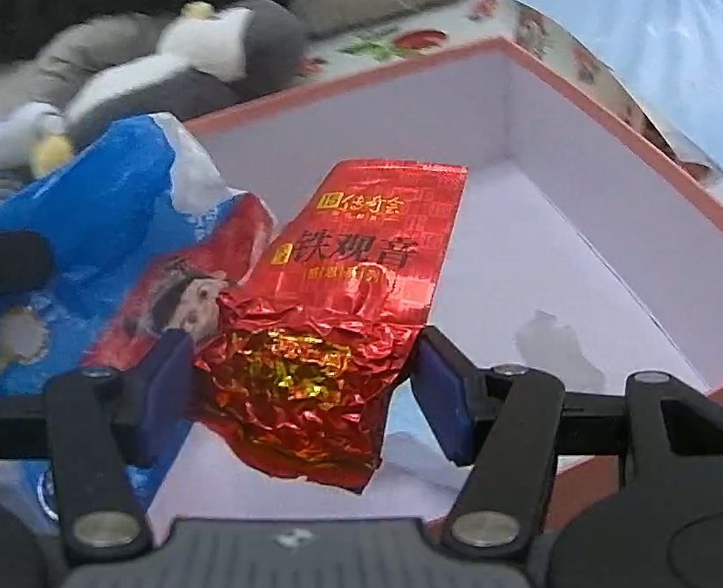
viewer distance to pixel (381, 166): 18.1 centimeters
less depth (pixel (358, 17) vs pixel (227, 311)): Pixel (227, 311)
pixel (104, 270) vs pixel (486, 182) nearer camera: Pixel (104, 270)
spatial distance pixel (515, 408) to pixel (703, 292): 30.1 centimeters
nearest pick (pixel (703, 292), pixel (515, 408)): Pixel (515, 408)
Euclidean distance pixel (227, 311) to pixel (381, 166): 6.3 centimeters
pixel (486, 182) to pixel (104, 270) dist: 39.9 centimeters
